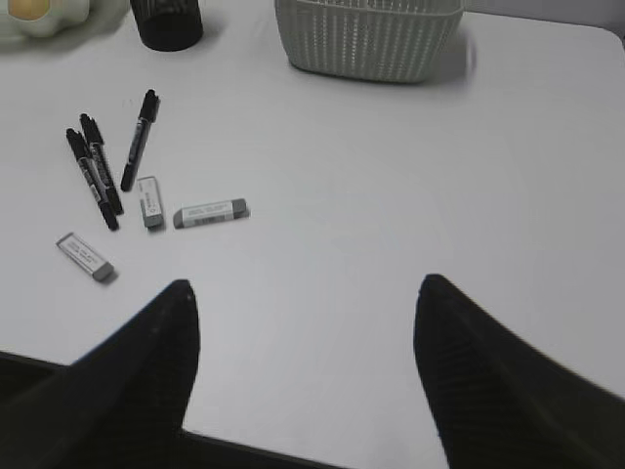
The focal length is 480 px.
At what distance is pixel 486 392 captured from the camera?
81 mm

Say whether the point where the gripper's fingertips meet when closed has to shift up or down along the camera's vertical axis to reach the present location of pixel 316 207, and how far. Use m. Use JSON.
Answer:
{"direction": "up", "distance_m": 0.033}

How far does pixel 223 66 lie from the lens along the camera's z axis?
0.55 metres

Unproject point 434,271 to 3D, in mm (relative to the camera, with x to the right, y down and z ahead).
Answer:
(97, 45, 391)

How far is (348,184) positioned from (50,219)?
262 millimetres

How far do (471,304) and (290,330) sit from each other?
0.27 metres

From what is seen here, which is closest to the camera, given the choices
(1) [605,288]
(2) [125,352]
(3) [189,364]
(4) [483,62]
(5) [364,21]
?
(2) [125,352]

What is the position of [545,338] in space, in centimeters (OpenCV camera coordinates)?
(17.1, 9.1, 35.8)

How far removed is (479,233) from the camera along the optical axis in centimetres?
41.5

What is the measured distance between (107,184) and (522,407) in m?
0.42

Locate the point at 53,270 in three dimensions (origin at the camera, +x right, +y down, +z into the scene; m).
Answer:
(-0.208, 0.043, 0.384)

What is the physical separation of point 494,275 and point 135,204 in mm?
312

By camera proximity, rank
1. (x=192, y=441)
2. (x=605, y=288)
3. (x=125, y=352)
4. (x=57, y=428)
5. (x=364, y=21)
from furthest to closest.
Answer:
(x=364, y=21) → (x=605, y=288) → (x=192, y=441) → (x=125, y=352) → (x=57, y=428)

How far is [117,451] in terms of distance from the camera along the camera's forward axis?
0.07 metres

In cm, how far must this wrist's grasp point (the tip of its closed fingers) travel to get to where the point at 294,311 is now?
25.0

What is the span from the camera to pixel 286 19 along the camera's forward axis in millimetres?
501

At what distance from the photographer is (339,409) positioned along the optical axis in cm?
32.4

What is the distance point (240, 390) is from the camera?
1.085 feet

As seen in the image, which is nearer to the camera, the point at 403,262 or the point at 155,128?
the point at 403,262

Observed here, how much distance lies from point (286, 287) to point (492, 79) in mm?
352

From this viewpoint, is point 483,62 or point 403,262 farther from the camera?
point 483,62

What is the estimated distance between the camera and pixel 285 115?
503 millimetres

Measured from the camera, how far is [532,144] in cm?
48.5

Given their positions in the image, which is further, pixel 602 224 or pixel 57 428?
pixel 602 224

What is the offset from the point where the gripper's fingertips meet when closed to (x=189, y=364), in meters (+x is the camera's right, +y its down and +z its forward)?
(-0.028, 0.009, -0.009)

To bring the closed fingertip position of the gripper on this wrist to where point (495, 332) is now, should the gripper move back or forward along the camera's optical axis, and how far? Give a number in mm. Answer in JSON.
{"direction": "back", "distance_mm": 30}

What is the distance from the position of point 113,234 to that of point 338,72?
0.965 ft
